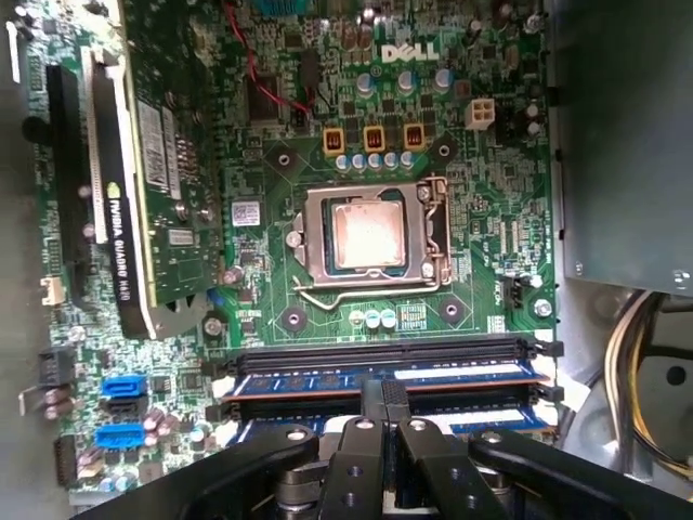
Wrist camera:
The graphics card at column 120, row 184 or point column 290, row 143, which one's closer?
The graphics card at column 120, row 184 is nearer the lens.

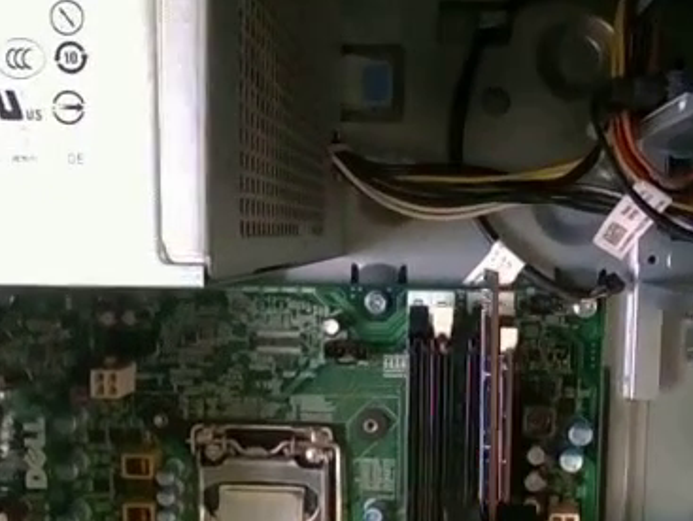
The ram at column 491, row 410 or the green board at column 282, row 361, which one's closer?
The ram is nearer the lens.

